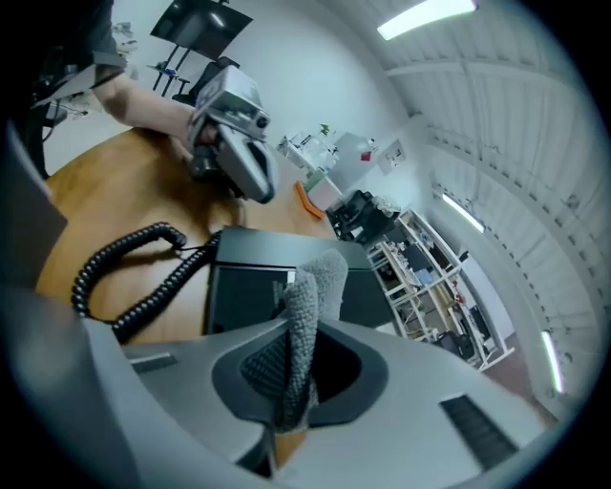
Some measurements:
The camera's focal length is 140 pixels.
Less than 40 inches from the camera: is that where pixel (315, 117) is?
no
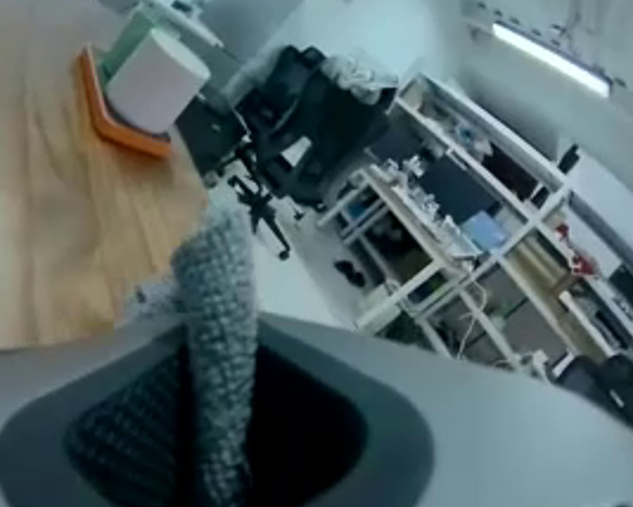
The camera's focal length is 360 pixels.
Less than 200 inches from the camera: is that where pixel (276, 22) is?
yes
